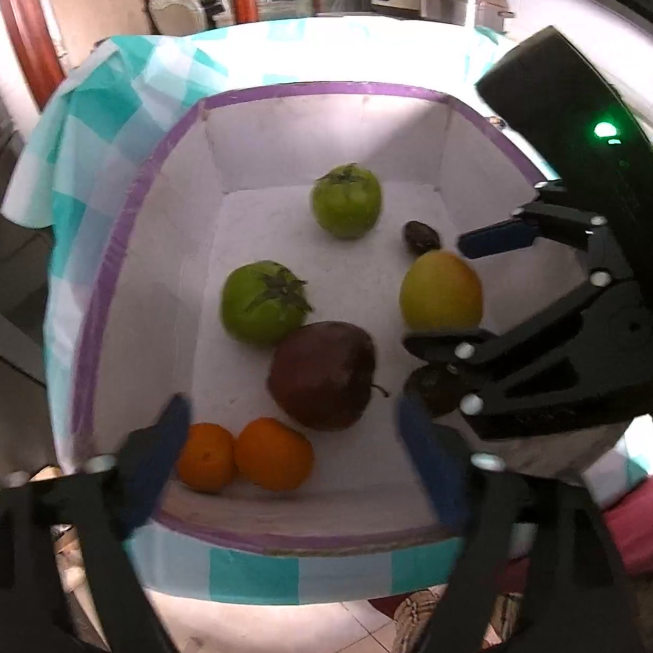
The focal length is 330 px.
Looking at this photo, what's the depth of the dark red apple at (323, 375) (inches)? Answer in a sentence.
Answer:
The distance from the camera to the dark red apple at (323, 375) comes out to 6.2 inches.
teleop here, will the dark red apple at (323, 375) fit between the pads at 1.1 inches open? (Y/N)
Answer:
N
